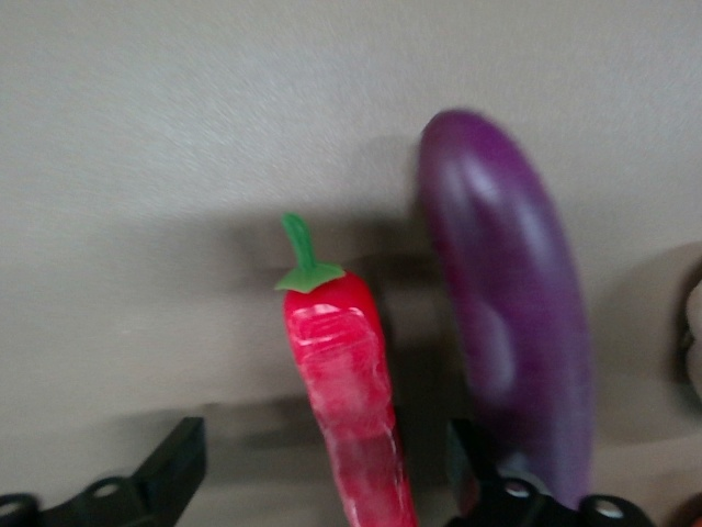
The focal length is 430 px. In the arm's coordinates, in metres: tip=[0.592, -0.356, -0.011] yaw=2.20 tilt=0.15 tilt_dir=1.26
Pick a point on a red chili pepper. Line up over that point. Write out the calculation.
Red chili pepper: at (346, 407)
Going straight down, the gripper lands at: (327, 429)
Offset right in the picture ≈ 0.006 m
Offset up in the picture ≈ 0.020 m
Picture right, in the arm's axes = (cos(yaw), sin(yaw)) = (cos(2.20), sin(2.20)) = (-0.589, 0.808)
Picture up, in the arm's axes = (-sin(yaw), cos(yaw)) = (-0.808, -0.589)
Move = offset right × picture right + offset up × picture up = 0.006 × (-0.589, 0.808) + 0.020 × (-0.808, -0.589) = (-0.020, -0.007) m
Target = tip + move = (0.592, -0.356) + (-0.020, -0.007) = (0.572, -0.363) m
Distance to move = √((-0.020)² + (-0.007)²) = 0.021 m
Lined up to begin with (within 0.02 m)? 0.021 ≥ 0.02, so no
